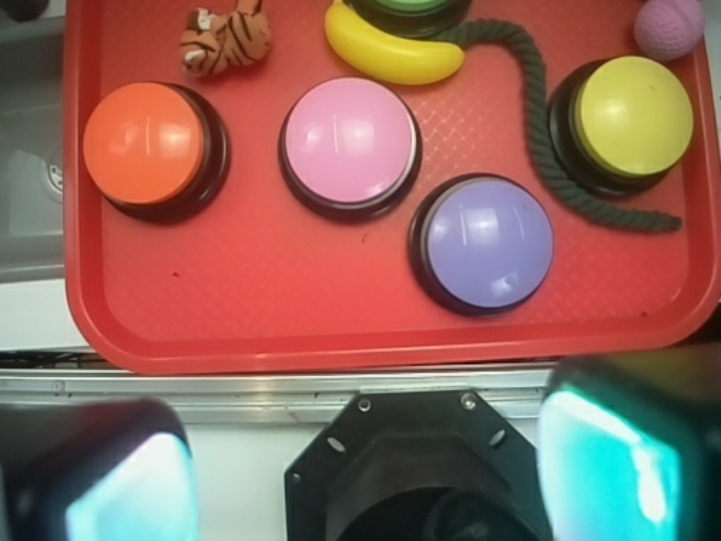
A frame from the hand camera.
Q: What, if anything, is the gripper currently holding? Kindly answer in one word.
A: Nothing
Q: From this vantage point, how far off is the tiger seen at <227, 36>?
A: Looks like 10.6 inches.
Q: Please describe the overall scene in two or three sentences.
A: A red tray holds several round, domed buttons in different colours, each with a black base. Among them are a toy banana, a small striped tiger figure, a dark green rope and a purple ball. Black parts of the gripper are visible along the lower edge of the photo.
Q: In this image, is the spot at pixel <251, 376> over 5 inches away from the camera? Write 1 for yes and 0 for no.
A: 1
Q: Out of the spot at pixel <20, 97> and the orange button seen at <150, 144>, which is closer in?
A: The nearer one is the orange button seen at <150, 144>.
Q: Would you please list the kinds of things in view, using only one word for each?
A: Tray, buttons, banana, tiger, rope, ball, gripper
